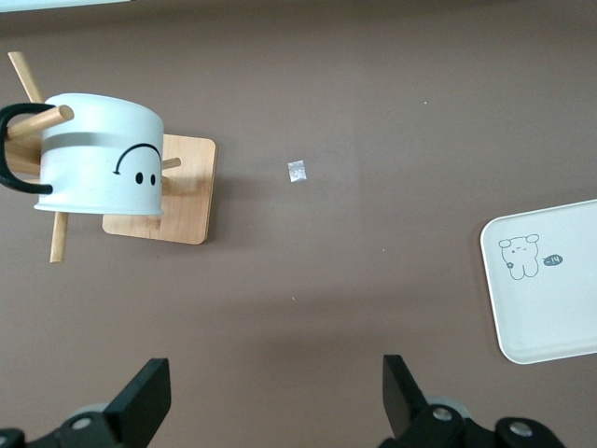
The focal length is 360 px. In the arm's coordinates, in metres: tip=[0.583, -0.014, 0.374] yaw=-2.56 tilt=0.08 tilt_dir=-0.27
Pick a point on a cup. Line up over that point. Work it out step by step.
Cup: pixel (100, 163)
Spot straight below the gripper: (308, 262)
Error right in the picture: about -0.151 m
Error up in the picture: about 0.112 m
Picture right, in the arm's axes = (cos(yaw), sin(yaw)) = (cos(-2.56), sin(-2.56)) = (-0.836, -0.549)
Picture up, in the arm's axes = (-sin(yaw), cos(yaw)) = (0.549, -0.836)
Move = error right * picture right + error up * picture up = -0.151 * (-0.836, -0.549) + 0.112 * (0.549, -0.836) = (0.188, -0.011) m
Target = tip + move = (0.583, -0.014) + (0.188, -0.011) = (0.771, -0.025) m
Distance to move = sqrt(0.188^2 + (-0.011)^2) = 0.188 m
Lined up before the move (within 0.02 m)? 0.188 >= 0.02, so no
